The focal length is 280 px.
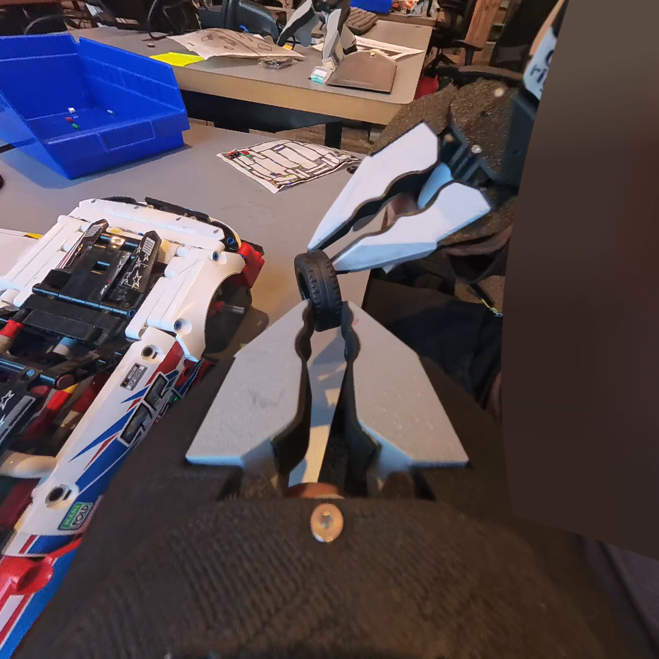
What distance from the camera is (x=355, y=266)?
15.5 cm

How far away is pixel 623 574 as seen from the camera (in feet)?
0.527

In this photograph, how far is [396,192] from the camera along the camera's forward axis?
0.544 feet

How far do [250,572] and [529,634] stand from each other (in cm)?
4.1

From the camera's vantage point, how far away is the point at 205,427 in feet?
0.233

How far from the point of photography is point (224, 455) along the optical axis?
6.5cm

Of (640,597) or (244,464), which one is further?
(640,597)

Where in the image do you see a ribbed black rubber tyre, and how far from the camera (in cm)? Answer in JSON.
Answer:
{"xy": [318, 290], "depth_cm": 13.2}

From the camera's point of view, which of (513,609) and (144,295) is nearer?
(513,609)

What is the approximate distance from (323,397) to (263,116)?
57.5 centimetres

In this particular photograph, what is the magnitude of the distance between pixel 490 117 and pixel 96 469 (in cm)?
27.3

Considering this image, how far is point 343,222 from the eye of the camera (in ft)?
0.493

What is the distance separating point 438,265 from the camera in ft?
2.384

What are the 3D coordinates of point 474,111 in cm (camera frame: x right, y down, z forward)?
(8.5, -12.8, 16.2)

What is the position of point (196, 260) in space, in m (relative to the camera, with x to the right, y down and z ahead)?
(-0.078, -0.041, 0.162)

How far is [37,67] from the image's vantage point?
1.547 feet

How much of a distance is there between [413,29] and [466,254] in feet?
4.543
